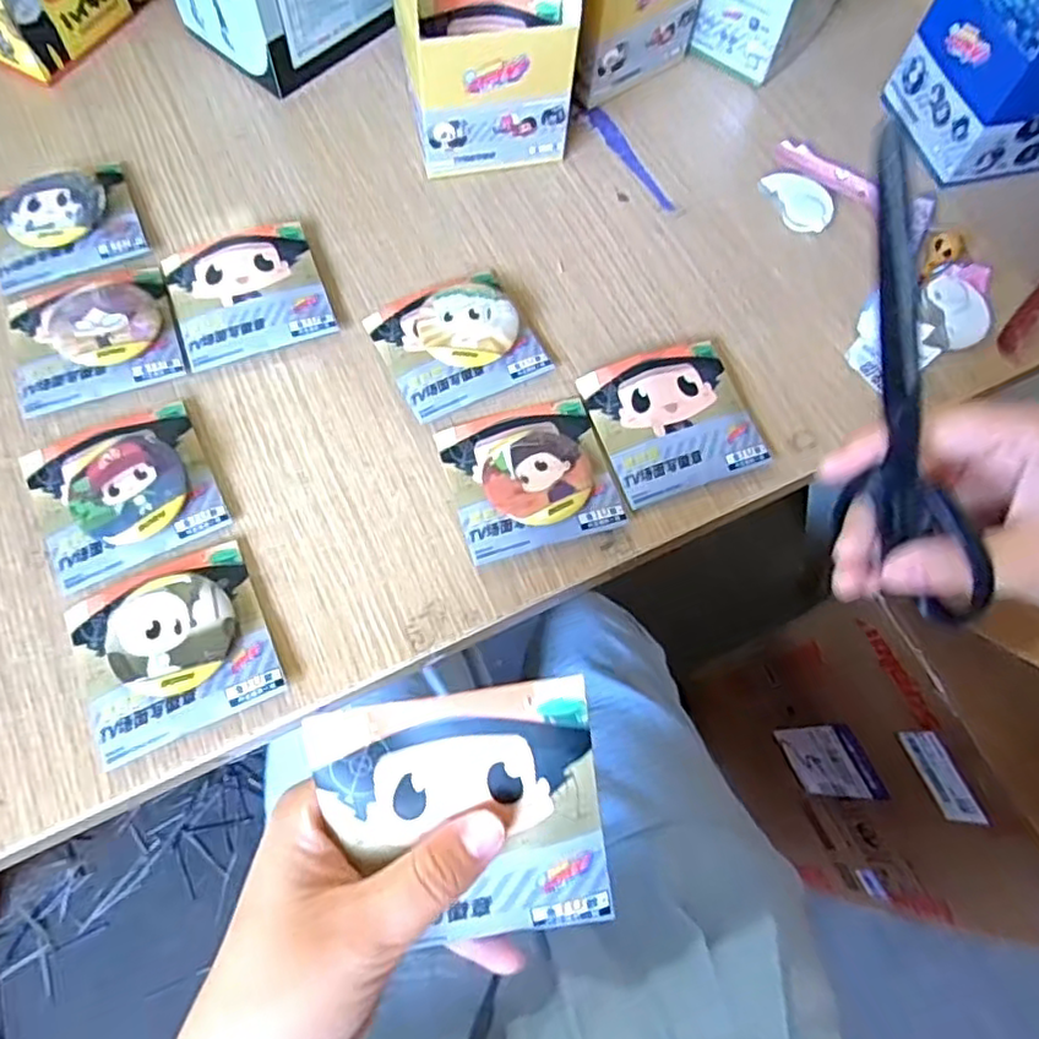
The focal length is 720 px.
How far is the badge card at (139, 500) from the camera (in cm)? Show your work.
Edge pixels: (40, 530), (208, 462)
True size ≈ 9.2 cm
Size in pixels = √((208 - 40)² + (530 - 462)²) = 181 px
Distance from the camera = focal length · true size / size in pixels = 720 · 9.2 / 181 = 36.6 cm
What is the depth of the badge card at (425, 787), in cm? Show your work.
Edge pixels: (320, 810), (595, 771)
True size ≈ 8.5 cm
Size in pixels = √((595 - 320)² + (810 - 771)²) = 278 px
Distance from the camera = focal length · true size / size in pixels = 720 · 8.5 / 278 = 22.0 cm
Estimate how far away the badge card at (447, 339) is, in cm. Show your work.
Edge pixels: (389, 373), (523, 317)
True size ≈ 8.3 cm
Size in pixels = √((523 - 389)² + (373 - 317)²) = 145 px
Distance from the camera = focal length · true size / size in pixels = 720 · 8.3 / 145 = 41.2 cm
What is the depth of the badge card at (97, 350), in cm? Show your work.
Edge pixels: (14, 362), (174, 317)
True size ≈ 9.1 cm
Size in pixels = √((174 - 14)² + (362 - 317)²) = 166 px
Distance from the camera = focal length · true size / size in pixels = 720 · 9.1 / 166 = 39.5 cm
